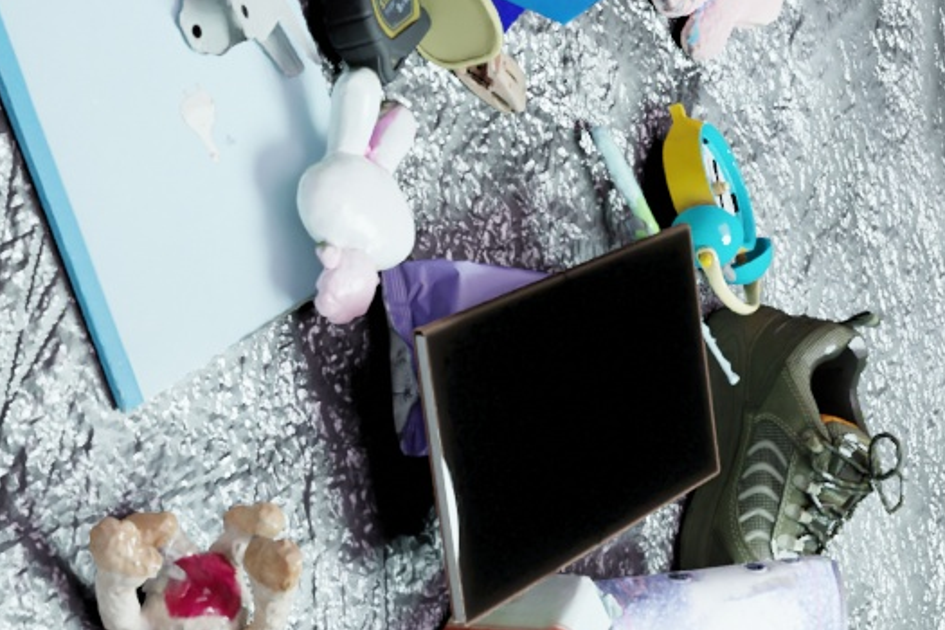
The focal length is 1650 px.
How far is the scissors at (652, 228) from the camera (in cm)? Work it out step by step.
Opposite edges: (588, 120), (740, 379)
Physical size across the view ≈ 17.6 cm
Size in pixels = sqrt((740 - 588)^2 + (379 - 120)^2) = 300 px
Distance from the camera = focal length * physical size / size in pixels = 1650 * 17.6 / 300 = 96.8 cm
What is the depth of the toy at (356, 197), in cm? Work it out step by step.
Opposite edges: (356, 67), (353, 320)
Physical size across the view ≈ 12.1 cm
Size in pixels = sqrt((356 - 353)^2 + (320 - 67)^2) = 253 px
Distance from the camera = focal length * physical size / size in pixels = 1650 * 12.1 / 253 = 78.9 cm
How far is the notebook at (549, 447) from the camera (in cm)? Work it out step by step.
Opposite edges: (683, 227), (455, 619)
Physical size across the view ≈ 22.8 cm
Size in pixels = sqrt((683 - 455)^2 + (619 - 227)^2) = 453 px
Distance from the camera = focal length * physical size / size in pixels = 1650 * 22.8 / 453 = 83.0 cm
